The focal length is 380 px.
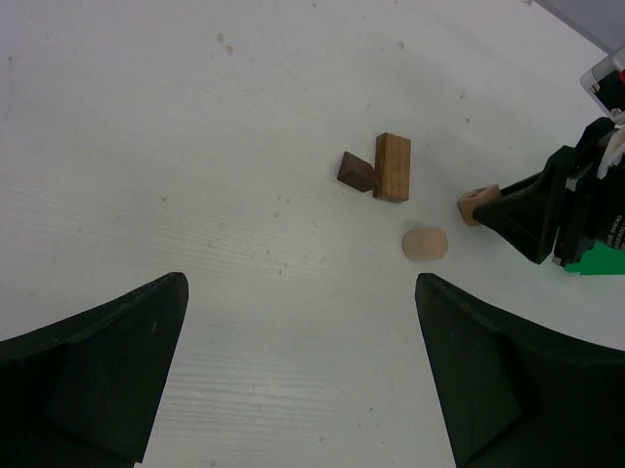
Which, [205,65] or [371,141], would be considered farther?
[371,141]

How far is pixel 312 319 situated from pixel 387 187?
131mm

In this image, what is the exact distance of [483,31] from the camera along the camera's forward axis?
440mm

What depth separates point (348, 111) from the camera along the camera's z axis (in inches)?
13.53

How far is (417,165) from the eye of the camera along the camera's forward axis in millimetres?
373

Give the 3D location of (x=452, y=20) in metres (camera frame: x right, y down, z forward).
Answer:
(0.149, -0.240, 0.418)

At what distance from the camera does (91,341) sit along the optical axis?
9.0 centimetres

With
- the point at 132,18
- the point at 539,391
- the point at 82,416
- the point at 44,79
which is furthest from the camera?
the point at 132,18

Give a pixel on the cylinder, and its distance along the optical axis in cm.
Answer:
(425, 244), 33.3 cm

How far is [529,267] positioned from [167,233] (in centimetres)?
39.0

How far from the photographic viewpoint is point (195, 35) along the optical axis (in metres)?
0.29

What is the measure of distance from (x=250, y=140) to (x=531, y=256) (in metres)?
0.27

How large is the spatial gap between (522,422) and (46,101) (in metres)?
0.30

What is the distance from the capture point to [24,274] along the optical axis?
22.8 cm

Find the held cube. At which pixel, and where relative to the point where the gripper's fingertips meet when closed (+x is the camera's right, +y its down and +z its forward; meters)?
[477,202], offset (0.164, -0.059, 0.226)

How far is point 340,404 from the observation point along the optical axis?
0.31 metres

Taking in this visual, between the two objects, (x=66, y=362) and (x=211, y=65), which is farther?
(x=211, y=65)

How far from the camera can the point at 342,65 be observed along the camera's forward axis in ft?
1.14

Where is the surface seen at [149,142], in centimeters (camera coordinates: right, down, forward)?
(-11.9, -6.7, 26.7)
